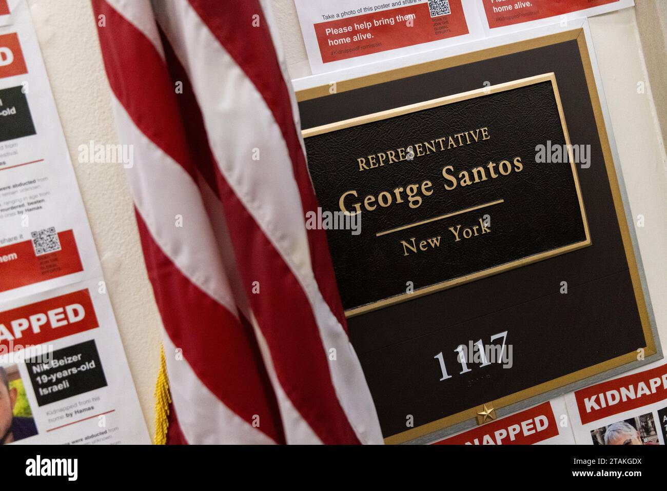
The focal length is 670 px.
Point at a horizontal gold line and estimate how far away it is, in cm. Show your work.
Position in the image: (439, 217)
Opposite edges: (375, 235), (504, 199)
Size in pixels = sqrt((504 - 375)^2 + (235 - 199)^2) = 134 px
Real size: about 12.6 cm
Depth = focal length * real size / size in pixels = 670 * 12.6 / 134 = 63.0 cm
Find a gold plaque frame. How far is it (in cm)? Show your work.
Position in the image: (613, 188)
Opposite edges: (483, 51), (563, 384)
Size in pixels = sqrt((563 - 483)^2 + (384 - 51)^2) = 342 px
Real size: about 33.7 cm
Depth = focal length * real size / size in pixels = 670 * 33.7 / 342 = 66.0 cm
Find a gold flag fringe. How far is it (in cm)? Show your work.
Position in the image: (162, 402)
Opposite edges: (160, 444), (162, 347)
Size in pixels = sqrt((162 - 160)^2 + (444 - 347)^2) = 97 px
Real size: about 7.9 cm
Depth = focal length * real size / size in pixels = 670 * 7.9 / 97 = 54.6 cm
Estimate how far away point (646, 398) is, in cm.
69.2
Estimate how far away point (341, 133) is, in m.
0.615
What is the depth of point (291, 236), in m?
0.482
